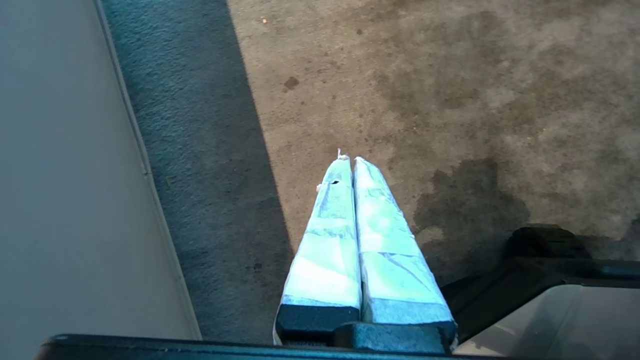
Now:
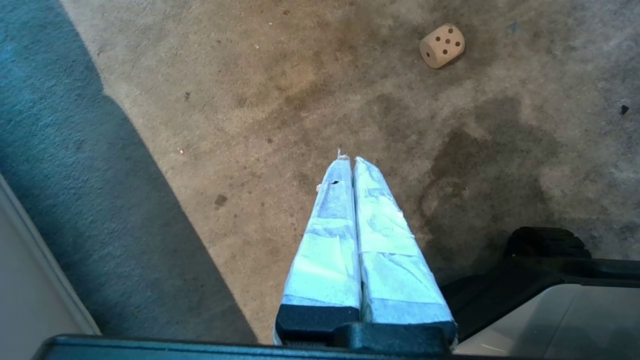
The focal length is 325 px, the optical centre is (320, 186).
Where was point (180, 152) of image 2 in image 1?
[263, 21]
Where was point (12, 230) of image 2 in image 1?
[95, 22]
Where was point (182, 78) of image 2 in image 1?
out of view
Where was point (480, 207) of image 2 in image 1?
[552, 152]
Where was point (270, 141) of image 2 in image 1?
[359, 32]
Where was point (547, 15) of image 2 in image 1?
out of view
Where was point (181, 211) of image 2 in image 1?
[246, 85]
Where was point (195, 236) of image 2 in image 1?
[255, 115]
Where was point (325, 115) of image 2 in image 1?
[423, 19]
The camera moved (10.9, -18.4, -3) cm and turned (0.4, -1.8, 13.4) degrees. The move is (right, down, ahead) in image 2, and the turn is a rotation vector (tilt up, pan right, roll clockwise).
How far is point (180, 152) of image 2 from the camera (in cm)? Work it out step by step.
Match in image 1: (263, 21)
Lens distortion: small
Corrected for the turn = (263, 21) rotated by (-0.4, 1.8, -13.4) degrees = (238, 41)
Disparity in y = 41 - 152 = -111 px
Pixels from centre = 41 - 186 = -145 px
Depth = (focal length × move down - pixels from centre × move ahead) / disparity = (325 × (-18.4) - (-145) × (-3)) / (-111) = (-5980 - 435) / (-111) = -6415 / (-111) = 57.8 cm
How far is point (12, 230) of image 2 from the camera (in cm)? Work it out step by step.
Match in image 1: (95, 22)
Lens distortion: small
Corrected for the turn = (95, 22) rotated by (-0.4, 1.8, -13.4) degrees = (80, 82)
Disparity in y = 82 - 230 = -148 px
Pixels from centre = 82 - 186 = -104 px
Depth = (focal length × move down - pixels from centre × move ahead) / disparity = (325 × (-18.4) - (-104) × (-3)) / (-148) = (-5980 - 312) / (-148) = -6292 / (-148) = 42.5 cm
